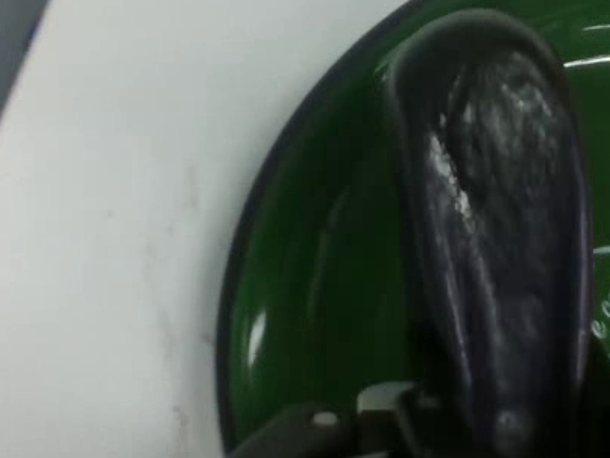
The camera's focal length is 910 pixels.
Point (311, 395) is at a depth of 0.258 meters.
Between point (123, 156) and point (540, 405), the one that lies farther from the camera is point (123, 156).
The real-world distance between point (566, 156) and point (311, 395) is approximately 0.126 meters.
Of point (90, 200) and point (480, 81), the one with the larger depth is point (90, 200).
In this image, the depth of point (566, 156) is roughly 0.155 meters.
The estimated depth of point (217, 376) from the camera is 0.267 meters.
